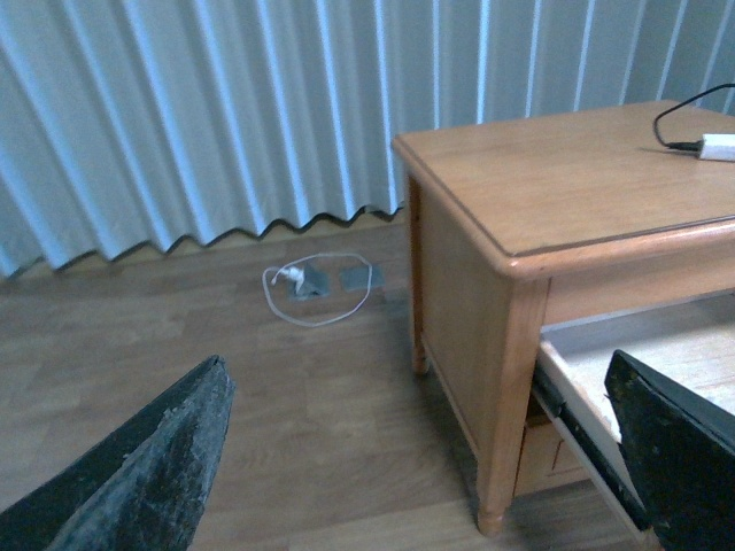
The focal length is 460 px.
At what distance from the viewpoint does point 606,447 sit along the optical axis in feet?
1.30

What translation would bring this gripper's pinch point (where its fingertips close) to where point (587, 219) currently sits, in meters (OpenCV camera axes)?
(0.201, -0.081, 0.334)

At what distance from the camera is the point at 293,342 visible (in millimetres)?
1146

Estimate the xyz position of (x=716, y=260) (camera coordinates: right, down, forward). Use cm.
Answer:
(34.5, -2.2, 44.9)

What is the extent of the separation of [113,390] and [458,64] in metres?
1.34

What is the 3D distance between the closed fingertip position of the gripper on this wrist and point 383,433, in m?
0.83

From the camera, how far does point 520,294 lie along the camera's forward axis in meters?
0.42

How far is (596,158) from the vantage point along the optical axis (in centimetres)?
57.4

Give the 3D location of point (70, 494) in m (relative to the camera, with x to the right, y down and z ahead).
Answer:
(-0.041, 0.029, 0.063)

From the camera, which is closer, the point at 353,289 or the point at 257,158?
the point at 353,289

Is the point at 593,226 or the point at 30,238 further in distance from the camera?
the point at 30,238

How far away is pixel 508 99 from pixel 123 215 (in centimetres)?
135.0

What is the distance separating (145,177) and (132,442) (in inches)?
62.10

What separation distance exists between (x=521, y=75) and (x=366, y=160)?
0.57m

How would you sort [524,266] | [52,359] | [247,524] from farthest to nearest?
[52,359], [247,524], [524,266]

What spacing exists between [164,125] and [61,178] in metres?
0.39

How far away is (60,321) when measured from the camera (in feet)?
4.29

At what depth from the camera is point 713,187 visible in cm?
47.1

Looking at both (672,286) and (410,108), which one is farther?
(410,108)

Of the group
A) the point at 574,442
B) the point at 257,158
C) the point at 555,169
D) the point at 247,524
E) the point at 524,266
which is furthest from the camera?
the point at 257,158

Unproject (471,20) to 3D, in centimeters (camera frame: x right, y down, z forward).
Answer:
(30.9, -78.0, 135.3)

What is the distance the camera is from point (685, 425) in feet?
0.25

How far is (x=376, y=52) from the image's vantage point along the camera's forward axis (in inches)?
53.15

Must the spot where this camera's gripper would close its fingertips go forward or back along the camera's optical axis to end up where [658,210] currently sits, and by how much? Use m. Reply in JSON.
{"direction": "forward", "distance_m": 0.336}

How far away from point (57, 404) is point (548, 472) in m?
1.03

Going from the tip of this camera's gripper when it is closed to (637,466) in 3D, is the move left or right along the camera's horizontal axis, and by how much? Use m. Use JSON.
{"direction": "right", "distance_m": 0.044}

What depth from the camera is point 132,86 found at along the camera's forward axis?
4.286ft
